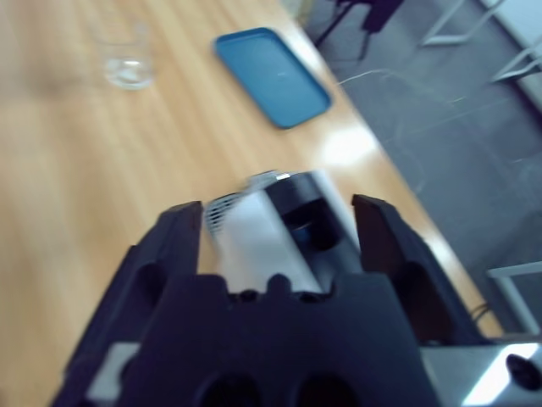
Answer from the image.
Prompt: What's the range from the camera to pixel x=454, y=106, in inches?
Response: About 81.5 inches.

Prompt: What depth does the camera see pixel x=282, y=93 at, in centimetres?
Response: Around 51.2 centimetres.

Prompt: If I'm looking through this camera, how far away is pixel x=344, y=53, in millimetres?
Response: Looks like 1858 millimetres.

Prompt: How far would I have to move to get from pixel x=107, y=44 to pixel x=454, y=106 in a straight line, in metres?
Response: About 2.480 metres.

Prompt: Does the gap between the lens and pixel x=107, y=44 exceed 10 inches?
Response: Yes

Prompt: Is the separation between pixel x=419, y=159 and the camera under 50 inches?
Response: No

